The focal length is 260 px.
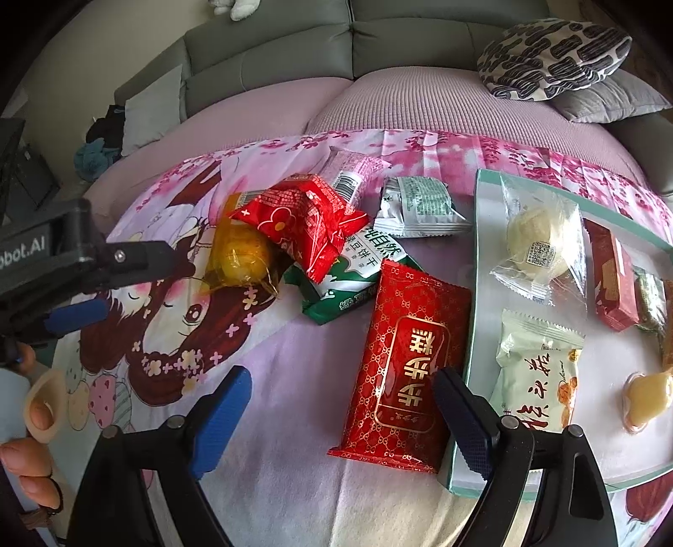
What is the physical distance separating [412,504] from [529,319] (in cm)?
12.4

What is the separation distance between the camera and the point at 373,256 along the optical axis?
0.514 ft

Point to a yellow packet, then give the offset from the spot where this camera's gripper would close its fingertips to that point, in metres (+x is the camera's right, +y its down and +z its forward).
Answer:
[242,257], offset (-0.067, -0.063, 0.034)

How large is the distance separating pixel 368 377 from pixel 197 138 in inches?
27.38

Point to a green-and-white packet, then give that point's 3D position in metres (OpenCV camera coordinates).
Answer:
[356, 274], at (0.009, -0.013, 0.152)

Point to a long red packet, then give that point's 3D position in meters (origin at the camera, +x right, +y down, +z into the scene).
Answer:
(406,362), at (0.033, 0.033, 0.128)

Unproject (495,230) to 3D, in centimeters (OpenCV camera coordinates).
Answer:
(11.2, -4.8, 15.9)

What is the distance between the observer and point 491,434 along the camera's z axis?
0.062 meters

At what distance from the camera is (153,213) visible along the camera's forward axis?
0.969ft

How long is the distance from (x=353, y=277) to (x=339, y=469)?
4.37 inches

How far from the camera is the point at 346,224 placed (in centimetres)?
16.9

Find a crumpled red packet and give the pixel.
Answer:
[306,221]

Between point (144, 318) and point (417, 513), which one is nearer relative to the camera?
point (417, 513)

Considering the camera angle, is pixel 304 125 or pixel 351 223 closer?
pixel 351 223

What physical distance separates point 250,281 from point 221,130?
1.766 ft

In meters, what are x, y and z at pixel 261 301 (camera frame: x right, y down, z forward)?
(-0.059, 0.004, 0.186)

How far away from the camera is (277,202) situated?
0.481ft

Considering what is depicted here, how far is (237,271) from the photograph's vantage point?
0.543 ft

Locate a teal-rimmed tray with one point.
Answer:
(477, 294)

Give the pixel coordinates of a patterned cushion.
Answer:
(551, 55)

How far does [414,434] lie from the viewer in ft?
0.368

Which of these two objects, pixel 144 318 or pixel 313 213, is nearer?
pixel 313 213

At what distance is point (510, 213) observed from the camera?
16.2 centimetres
